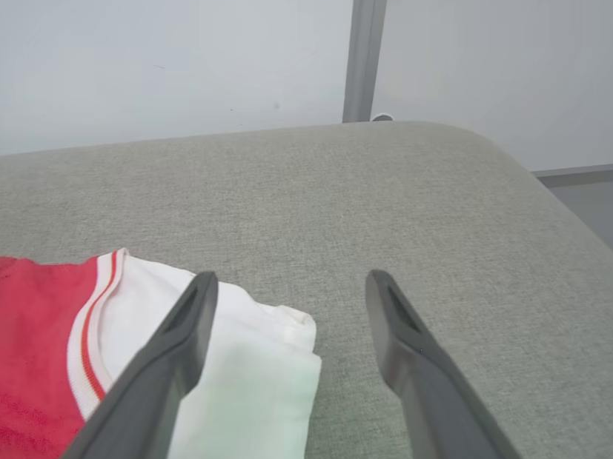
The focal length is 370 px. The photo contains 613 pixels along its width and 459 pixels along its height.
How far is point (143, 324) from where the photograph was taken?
0.599 feet

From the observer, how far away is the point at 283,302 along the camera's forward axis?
21.6 cm

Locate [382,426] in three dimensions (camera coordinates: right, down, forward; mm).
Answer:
(35, 92, 175)

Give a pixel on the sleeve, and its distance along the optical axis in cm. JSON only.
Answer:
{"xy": [247, 389], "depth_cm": 16.0}

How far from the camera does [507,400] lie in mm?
189

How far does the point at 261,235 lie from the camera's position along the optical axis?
0.835ft

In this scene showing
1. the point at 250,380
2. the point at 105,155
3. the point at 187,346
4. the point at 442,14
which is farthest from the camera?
the point at 442,14

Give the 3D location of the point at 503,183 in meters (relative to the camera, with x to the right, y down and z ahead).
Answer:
(0.174, -0.040, 0.331)

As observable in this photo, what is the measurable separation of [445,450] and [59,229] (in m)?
0.27

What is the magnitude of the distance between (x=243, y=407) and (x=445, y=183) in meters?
0.25

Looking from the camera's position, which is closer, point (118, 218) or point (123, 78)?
point (118, 218)

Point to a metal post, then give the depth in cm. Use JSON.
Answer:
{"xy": [365, 35], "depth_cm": 52.9}

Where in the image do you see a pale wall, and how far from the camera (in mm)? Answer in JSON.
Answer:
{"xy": [32, 41], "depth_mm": 392}

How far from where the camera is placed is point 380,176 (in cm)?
32.3

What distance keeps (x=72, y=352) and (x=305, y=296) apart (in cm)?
12.5

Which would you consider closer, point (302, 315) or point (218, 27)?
point (302, 315)

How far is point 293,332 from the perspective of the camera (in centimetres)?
19.2

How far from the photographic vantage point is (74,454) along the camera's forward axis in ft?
0.18

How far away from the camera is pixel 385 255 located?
0.25m

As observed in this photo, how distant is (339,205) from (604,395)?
0.19 meters
